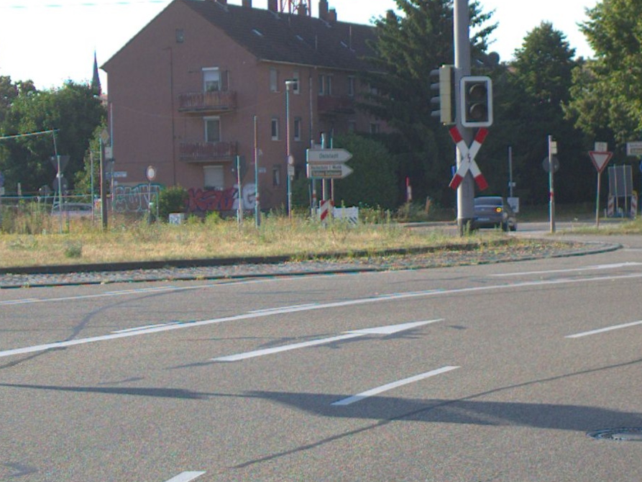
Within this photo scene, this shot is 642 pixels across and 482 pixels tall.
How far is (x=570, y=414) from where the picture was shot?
15.8 m

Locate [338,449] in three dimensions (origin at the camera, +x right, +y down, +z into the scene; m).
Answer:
(0.10, 1.17, 13.96)

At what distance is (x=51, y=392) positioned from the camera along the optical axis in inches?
690

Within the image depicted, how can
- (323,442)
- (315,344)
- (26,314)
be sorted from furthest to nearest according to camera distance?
(26,314)
(315,344)
(323,442)

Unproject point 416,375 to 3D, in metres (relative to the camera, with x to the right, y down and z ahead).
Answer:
(0.73, 1.01, 18.79)

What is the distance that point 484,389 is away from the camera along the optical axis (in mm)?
17592

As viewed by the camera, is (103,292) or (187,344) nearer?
(187,344)

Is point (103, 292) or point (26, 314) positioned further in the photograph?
point (103, 292)

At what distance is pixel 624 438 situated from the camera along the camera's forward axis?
1468 centimetres

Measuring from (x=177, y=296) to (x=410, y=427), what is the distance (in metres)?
14.1

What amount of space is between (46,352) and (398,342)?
316 cm

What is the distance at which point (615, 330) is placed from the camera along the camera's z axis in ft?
74.9

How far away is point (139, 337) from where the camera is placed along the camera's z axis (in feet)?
74.6

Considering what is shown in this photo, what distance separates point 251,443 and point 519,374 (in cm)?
495

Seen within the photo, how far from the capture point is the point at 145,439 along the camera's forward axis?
14.6 metres

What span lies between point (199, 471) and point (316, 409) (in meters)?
3.36

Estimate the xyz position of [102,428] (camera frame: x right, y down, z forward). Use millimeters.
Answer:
(-1338, 1140, 15068)

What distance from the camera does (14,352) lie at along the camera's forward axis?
68.7 feet

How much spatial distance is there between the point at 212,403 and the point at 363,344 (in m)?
4.99

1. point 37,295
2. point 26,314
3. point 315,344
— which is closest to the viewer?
point 315,344

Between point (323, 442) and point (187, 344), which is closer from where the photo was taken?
point (323, 442)

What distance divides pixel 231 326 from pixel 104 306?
3.16m

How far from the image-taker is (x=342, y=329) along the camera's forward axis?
23390 millimetres
